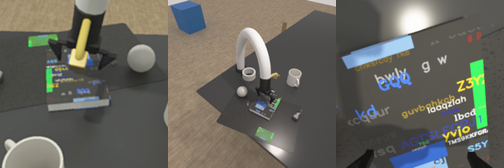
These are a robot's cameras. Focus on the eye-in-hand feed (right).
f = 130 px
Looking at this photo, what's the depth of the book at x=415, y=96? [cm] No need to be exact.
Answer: 12 centimeters
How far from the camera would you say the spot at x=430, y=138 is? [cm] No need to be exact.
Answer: 14 centimeters
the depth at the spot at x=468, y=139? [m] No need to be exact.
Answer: 0.15 meters
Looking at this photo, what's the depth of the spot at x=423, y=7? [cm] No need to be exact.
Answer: 12 centimeters
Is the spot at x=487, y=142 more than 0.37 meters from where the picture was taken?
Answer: no
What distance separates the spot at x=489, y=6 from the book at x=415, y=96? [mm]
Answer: 109 millimeters
